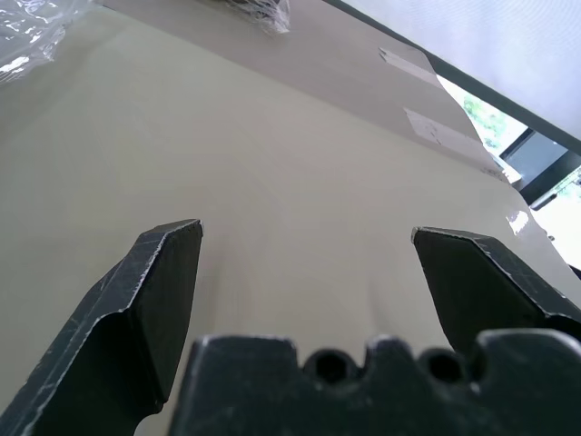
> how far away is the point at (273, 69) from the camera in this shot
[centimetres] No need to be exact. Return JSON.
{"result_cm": 33}
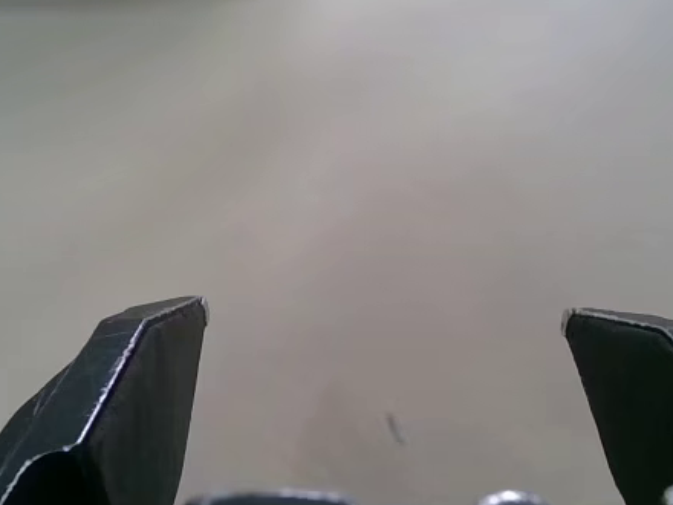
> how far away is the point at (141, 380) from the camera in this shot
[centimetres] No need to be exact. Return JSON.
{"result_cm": 7}
